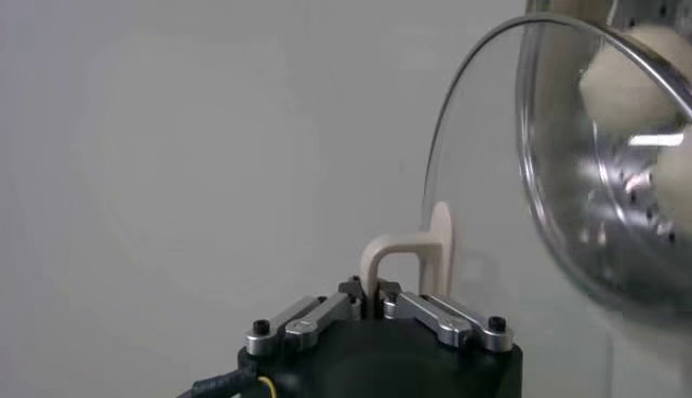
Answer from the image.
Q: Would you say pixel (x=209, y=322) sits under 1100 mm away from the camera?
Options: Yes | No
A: Yes
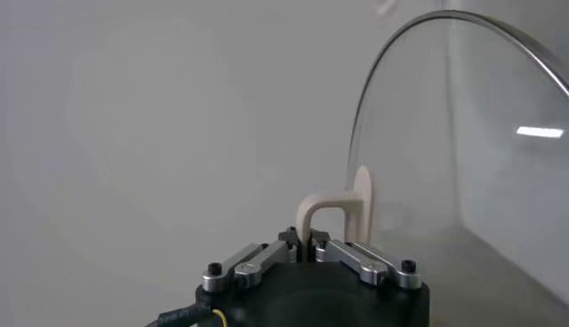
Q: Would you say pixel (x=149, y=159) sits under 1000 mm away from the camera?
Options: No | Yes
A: Yes
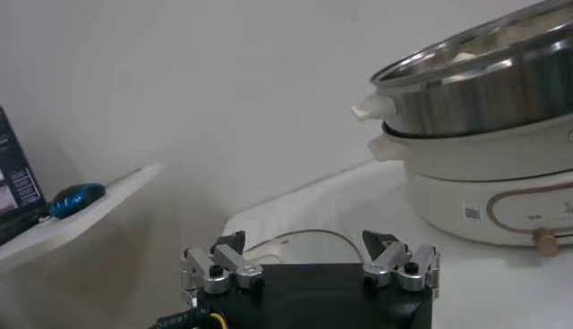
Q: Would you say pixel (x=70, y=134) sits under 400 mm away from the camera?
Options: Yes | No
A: No
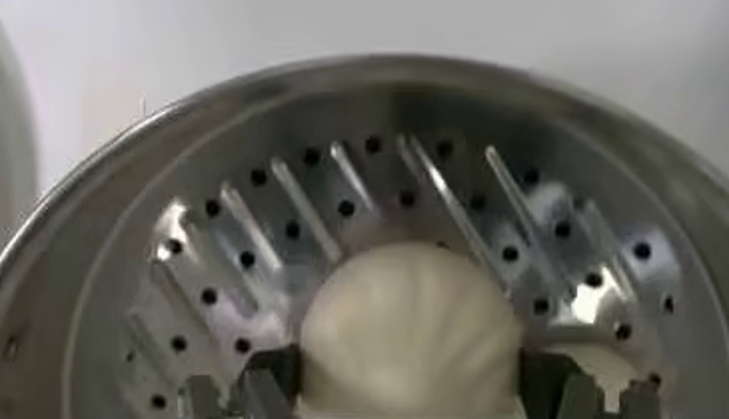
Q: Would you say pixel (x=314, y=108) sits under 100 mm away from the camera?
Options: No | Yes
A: No
